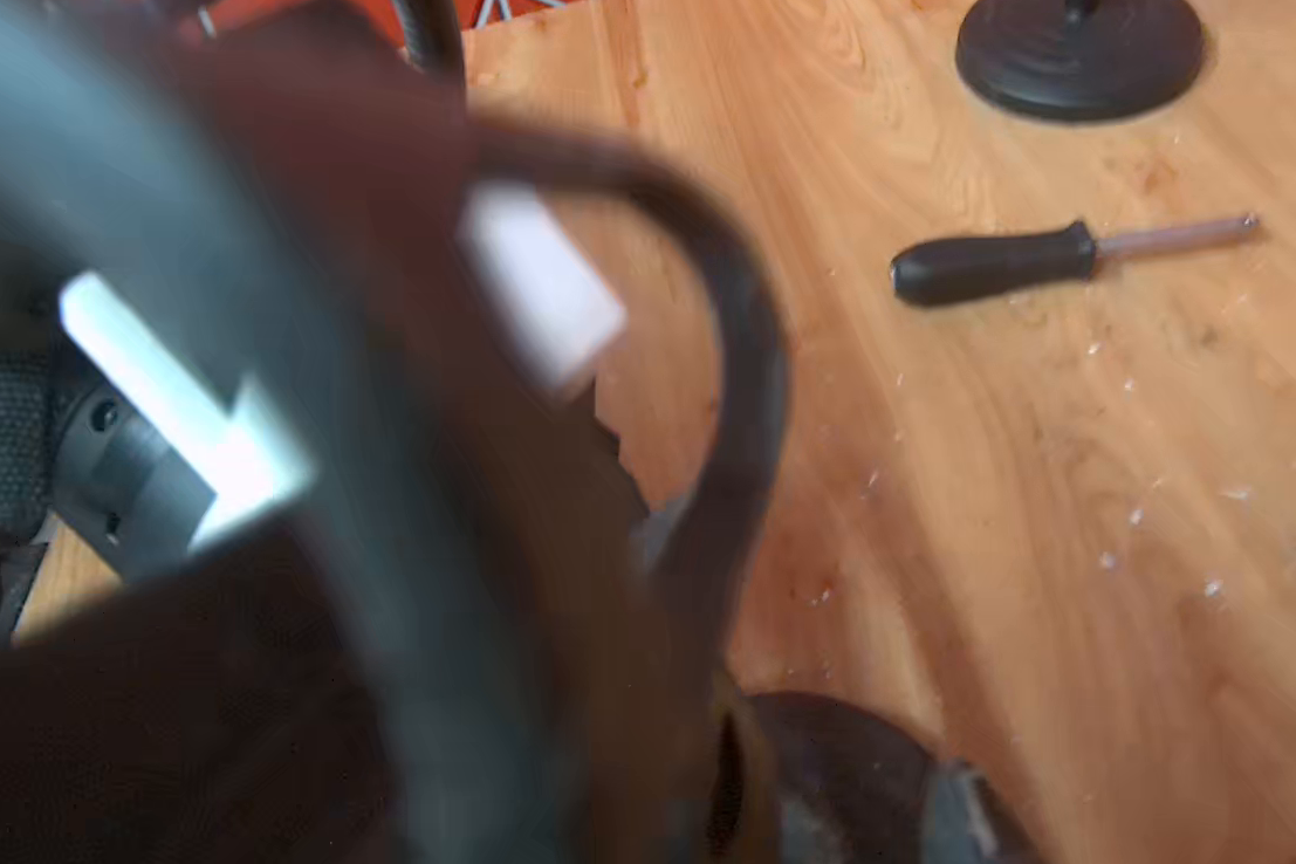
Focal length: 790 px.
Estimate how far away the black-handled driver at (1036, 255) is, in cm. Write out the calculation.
True span ≈ 14.4 cm
Opposite edges: (892, 280), (1258, 219)
Span in the image = √((1258 − 892)² + (280 − 219)²) = 371 px
Distance = focal length × true span / span in the image = 790 × 14.4 / 371 = 30.7 cm
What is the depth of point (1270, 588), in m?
0.23
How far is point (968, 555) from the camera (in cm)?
24.6
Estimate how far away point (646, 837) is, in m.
0.05
